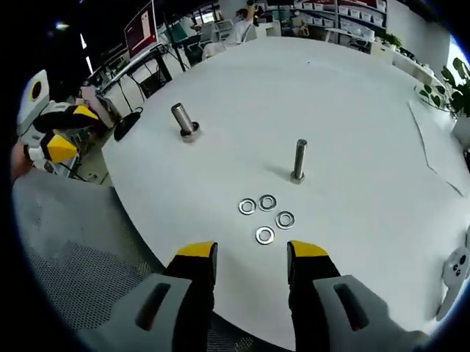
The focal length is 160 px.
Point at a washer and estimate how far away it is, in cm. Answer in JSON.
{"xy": [261, 229], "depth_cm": 15.3}
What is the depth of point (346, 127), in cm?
20.2
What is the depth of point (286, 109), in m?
0.246
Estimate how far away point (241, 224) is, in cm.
16.0
